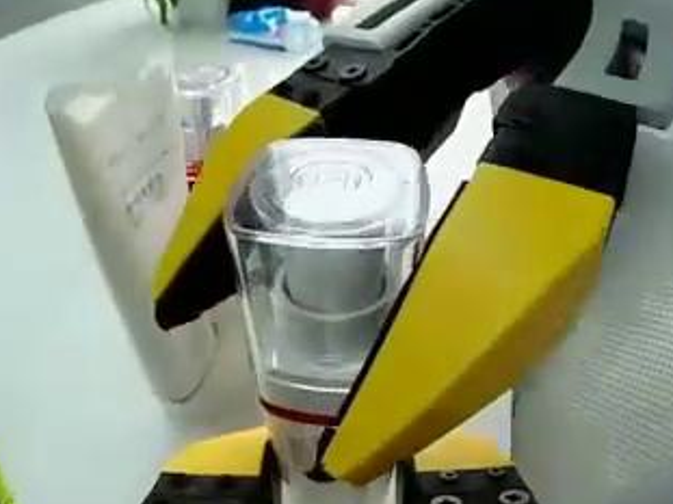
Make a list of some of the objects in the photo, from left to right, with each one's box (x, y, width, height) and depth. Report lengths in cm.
- white bottle: [45, 69, 169, 333]; 12.8 cm
- blue white packet: [227, 6, 95, 46]; 74.2 cm

